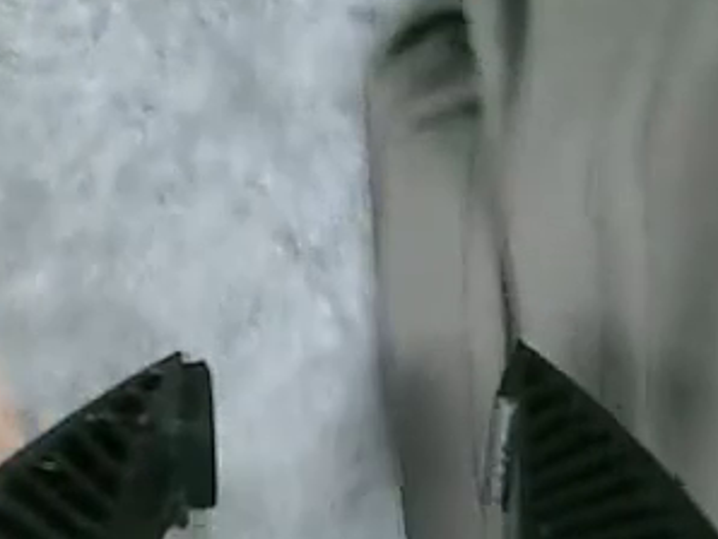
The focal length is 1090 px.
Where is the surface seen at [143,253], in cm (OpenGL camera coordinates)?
(-3.0, 0.2, -15.0)

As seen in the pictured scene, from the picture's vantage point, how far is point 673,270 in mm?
147

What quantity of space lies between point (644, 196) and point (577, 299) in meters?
0.017

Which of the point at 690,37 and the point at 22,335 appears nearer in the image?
the point at 690,37

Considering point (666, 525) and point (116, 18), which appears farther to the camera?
point (116, 18)

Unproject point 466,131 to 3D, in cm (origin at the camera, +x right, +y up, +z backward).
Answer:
(1.3, 1.8, -13.8)

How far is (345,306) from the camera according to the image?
0.500 ft

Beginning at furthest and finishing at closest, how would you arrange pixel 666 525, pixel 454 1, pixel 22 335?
pixel 22 335, pixel 454 1, pixel 666 525

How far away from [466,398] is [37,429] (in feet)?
0.214

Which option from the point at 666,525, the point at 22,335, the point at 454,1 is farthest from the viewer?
the point at 22,335

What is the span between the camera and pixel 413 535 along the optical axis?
0.567 ft

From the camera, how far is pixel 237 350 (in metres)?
0.157

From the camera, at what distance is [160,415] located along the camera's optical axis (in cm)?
11.9

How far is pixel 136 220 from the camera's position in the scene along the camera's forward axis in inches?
5.79

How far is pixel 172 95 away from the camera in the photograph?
137 mm

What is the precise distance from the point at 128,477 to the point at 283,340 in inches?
1.97

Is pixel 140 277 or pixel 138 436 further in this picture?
pixel 140 277

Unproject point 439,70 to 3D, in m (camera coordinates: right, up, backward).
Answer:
(0.010, 0.024, -0.134)

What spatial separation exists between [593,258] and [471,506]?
46 millimetres

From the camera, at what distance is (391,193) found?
0.143 meters

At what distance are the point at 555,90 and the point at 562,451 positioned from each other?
0.047 m

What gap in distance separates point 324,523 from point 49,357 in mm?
50

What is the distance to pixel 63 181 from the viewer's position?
5.69 inches
